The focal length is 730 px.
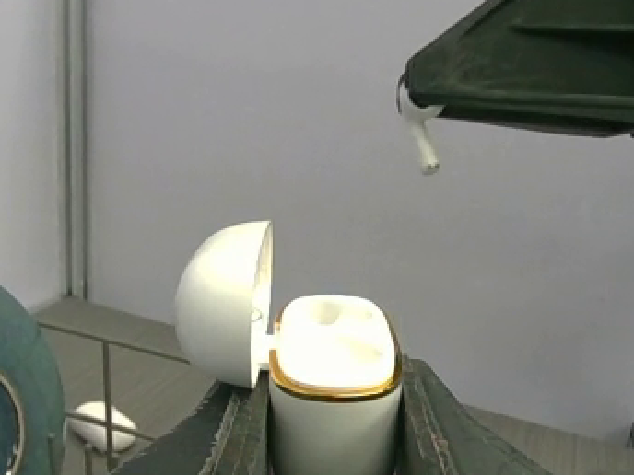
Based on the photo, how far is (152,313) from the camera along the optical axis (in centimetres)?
95.4

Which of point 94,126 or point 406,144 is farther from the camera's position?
point 94,126

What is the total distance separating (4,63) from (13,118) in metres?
0.06

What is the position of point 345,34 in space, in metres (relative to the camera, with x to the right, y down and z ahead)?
(0.031, -0.214, 0.779)

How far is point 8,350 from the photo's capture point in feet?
1.48

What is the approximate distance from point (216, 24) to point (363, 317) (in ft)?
2.48

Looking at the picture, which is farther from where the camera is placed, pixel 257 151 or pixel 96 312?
pixel 96 312

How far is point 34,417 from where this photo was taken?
0.46 meters

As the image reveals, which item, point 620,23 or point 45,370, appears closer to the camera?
point 620,23

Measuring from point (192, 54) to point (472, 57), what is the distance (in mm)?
674

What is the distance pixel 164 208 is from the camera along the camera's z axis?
91.0 centimetres

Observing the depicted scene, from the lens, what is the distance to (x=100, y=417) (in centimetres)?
63.8

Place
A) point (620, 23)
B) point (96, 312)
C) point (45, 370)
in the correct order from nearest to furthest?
point (620, 23)
point (45, 370)
point (96, 312)

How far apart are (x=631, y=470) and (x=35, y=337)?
0.56 m

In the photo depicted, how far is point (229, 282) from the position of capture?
11.5 cm

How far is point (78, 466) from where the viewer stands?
0.61 metres

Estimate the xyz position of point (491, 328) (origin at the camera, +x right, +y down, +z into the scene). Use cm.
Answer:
(19.4, 10.2, 79.2)

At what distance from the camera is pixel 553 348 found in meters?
0.77

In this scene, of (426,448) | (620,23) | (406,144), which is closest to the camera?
(426,448)

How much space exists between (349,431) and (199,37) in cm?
78.4

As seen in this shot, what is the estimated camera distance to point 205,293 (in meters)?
0.12

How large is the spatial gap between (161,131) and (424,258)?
351 mm

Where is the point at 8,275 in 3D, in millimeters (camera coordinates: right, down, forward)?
(-370, 46, 883)
